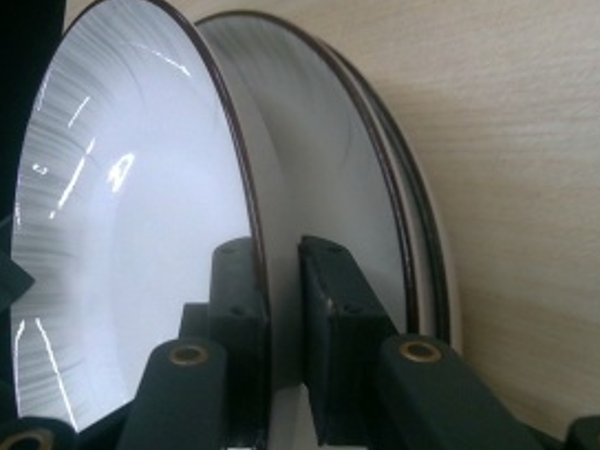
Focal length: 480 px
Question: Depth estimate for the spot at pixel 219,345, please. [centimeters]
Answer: Maybe 6.7 centimeters.

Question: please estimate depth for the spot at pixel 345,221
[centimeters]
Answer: 12.5 centimeters, roughly.

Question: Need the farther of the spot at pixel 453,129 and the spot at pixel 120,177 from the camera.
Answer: The spot at pixel 120,177.

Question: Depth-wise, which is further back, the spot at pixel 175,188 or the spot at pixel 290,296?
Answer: The spot at pixel 175,188, I'd say.

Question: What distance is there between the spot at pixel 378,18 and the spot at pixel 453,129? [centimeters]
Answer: Around 4.5 centimeters.

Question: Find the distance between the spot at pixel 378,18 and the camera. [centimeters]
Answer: 14.6 centimeters or so.

